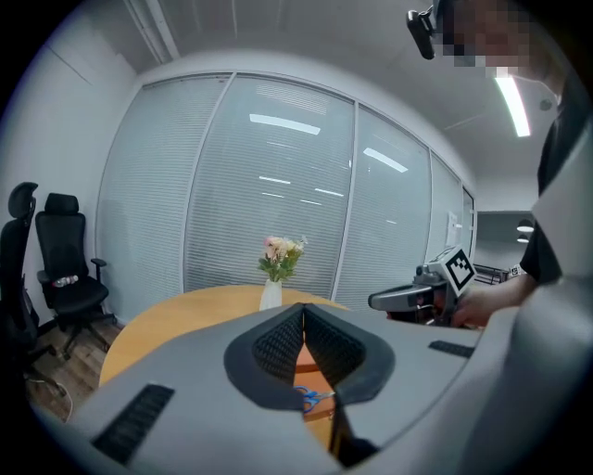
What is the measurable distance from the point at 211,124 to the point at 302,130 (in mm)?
668

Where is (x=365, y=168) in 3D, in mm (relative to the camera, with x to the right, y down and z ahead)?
(543, -545, 994)

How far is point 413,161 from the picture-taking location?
111.0cm

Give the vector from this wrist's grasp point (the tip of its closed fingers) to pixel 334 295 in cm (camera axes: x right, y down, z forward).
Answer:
(27.8, 40.2, 89.9)

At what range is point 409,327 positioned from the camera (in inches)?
2.13

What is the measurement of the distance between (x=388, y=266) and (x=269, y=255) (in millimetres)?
1147

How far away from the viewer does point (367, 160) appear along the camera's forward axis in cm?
99.3

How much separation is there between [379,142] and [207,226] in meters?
1.55

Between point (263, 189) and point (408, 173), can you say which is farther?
point (408, 173)

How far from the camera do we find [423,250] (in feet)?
3.95

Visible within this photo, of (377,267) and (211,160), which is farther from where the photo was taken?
(377,267)

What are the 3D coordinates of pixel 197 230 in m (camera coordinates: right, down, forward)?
(-0.662, -0.038, 0.813)

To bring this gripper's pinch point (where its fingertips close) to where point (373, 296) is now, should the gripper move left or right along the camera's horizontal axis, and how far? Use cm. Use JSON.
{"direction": "right", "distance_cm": 12.1}

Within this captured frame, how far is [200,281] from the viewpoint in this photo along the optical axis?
83.8 centimetres

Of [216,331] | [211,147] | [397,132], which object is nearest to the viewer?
[216,331]

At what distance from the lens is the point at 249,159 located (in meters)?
0.84

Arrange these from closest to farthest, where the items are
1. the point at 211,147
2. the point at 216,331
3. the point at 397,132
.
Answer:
the point at 216,331, the point at 211,147, the point at 397,132

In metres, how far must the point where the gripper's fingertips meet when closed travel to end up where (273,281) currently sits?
0.35

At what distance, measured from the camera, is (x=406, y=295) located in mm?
176

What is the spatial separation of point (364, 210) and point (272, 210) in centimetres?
68.9

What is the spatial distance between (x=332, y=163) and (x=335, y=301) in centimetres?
105.3

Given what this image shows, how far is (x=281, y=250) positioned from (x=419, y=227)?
1.49 metres

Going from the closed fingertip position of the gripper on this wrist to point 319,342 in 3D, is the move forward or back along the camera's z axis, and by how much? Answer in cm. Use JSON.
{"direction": "back", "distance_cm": 3.0}

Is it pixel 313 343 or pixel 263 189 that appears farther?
pixel 263 189

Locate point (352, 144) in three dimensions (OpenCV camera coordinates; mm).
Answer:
(438, -738, 961)

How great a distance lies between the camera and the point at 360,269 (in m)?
1.04

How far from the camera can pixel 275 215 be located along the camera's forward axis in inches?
35.49
